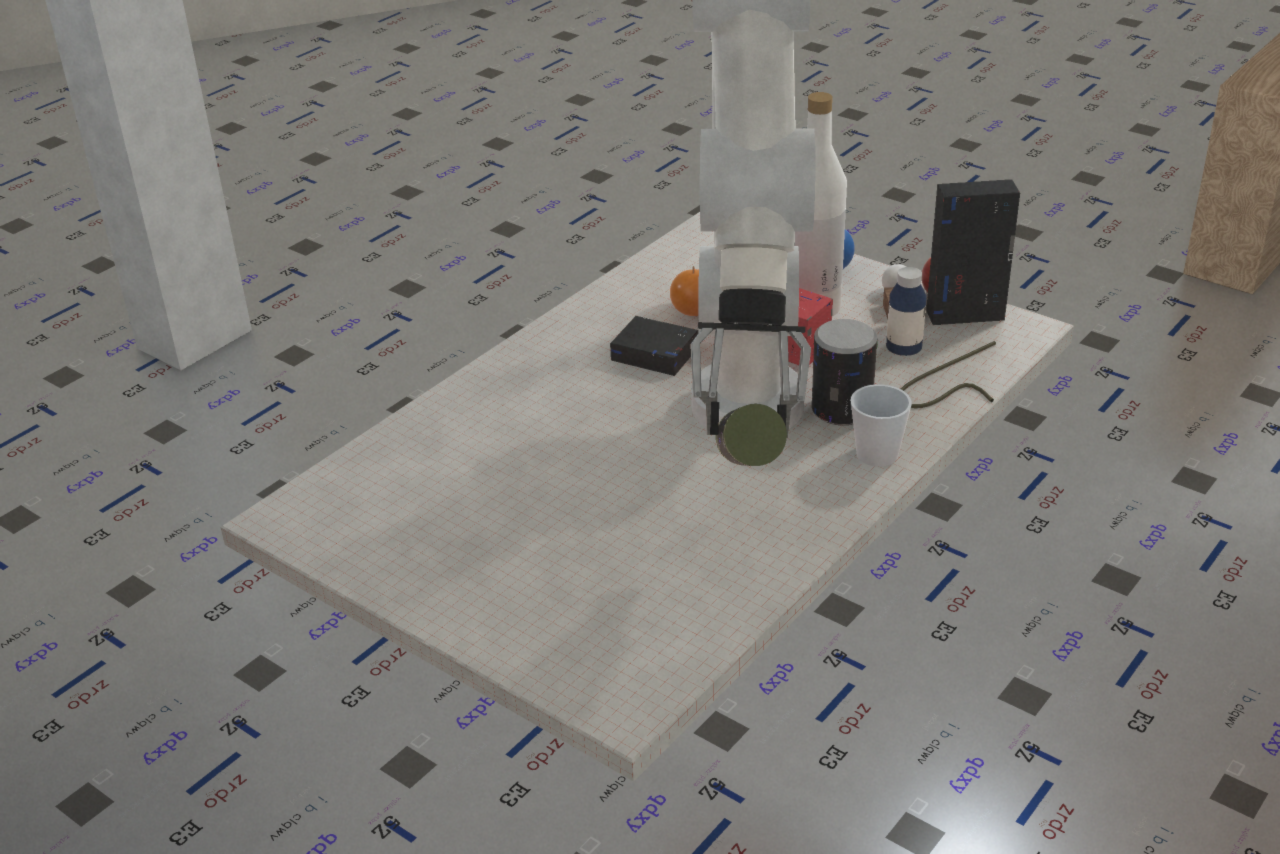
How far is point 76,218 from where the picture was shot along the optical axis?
3953 mm

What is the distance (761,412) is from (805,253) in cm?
58.0

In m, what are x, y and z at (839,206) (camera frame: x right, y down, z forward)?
(0.254, -0.281, 1.980)

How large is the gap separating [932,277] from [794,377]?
271mm

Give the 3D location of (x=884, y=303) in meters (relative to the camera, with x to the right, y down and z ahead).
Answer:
(0.327, -0.165, 2.079)

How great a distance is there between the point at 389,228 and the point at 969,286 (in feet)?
7.022

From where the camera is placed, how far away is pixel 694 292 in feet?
6.710

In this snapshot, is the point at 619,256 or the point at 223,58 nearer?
the point at 619,256

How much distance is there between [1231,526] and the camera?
2.819m

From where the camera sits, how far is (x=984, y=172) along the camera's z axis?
3996mm

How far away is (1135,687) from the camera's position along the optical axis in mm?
2501

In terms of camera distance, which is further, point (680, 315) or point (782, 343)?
point (680, 315)

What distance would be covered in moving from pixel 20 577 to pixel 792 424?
163.9cm

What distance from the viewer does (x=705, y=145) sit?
1.539 metres

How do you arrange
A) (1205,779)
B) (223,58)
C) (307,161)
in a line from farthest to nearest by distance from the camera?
(223,58) > (307,161) > (1205,779)

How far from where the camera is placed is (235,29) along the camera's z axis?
4940 mm

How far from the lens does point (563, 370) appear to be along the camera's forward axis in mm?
1988
